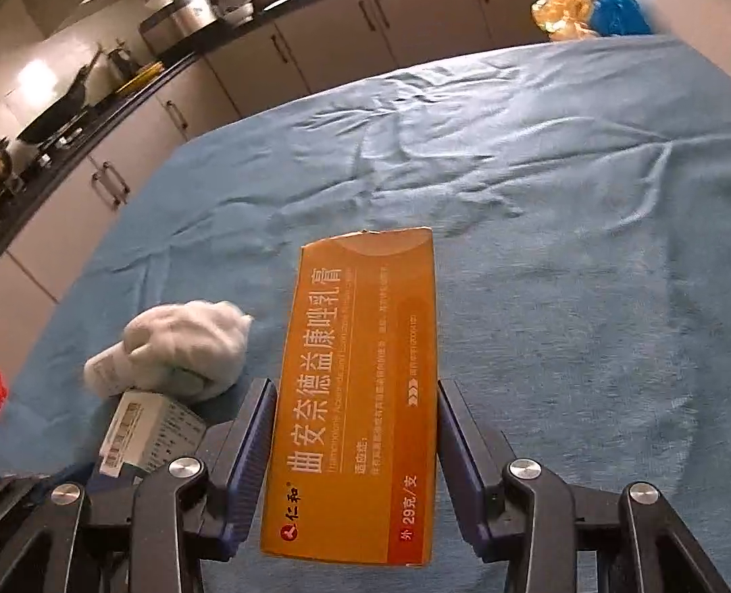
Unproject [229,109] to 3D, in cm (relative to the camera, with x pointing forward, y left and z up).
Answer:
(156.8, 57.7, 79.4)

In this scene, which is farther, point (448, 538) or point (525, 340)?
point (525, 340)

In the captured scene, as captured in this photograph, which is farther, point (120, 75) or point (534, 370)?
point (120, 75)

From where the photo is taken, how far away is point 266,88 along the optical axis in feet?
4.938

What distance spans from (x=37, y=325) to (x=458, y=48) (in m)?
1.558

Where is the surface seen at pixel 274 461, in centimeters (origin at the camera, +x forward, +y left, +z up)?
(10.3, 2.4, -4.4)

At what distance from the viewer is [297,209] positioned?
1.001ft

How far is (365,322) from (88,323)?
0.323 metres

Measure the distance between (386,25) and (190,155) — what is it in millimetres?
1101

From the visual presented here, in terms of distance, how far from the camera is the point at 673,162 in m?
0.195

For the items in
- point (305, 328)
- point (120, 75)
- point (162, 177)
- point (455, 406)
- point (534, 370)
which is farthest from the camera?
point (120, 75)

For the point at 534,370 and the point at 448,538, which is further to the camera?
the point at 534,370

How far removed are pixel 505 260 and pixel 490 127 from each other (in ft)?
0.459

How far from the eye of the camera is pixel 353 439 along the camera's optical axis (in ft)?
0.342

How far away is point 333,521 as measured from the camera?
9.3cm

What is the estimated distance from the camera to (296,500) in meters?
0.097

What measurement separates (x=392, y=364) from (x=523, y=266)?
4.46 inches

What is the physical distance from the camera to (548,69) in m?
0.320

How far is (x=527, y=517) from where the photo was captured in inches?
2.57

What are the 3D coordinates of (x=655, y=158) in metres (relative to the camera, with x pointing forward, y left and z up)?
(0.203, -0.184, 0.084)

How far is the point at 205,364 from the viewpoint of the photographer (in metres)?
0.181

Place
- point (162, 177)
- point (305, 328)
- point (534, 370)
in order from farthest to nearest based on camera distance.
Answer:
point (162, 177) → point (534, 370) → point (305, 328)

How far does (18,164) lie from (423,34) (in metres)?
1.568
